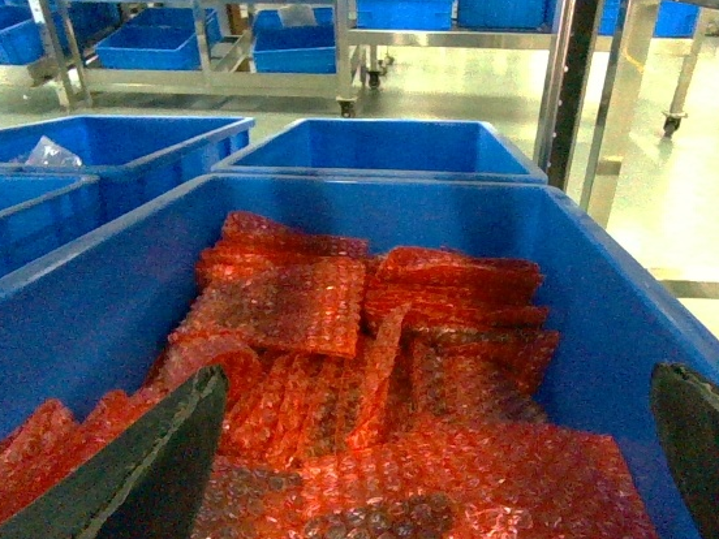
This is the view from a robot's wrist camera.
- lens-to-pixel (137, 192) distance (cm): 57.6
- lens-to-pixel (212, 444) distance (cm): 9.5
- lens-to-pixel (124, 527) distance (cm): 6.9
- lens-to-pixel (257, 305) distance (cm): 41.0
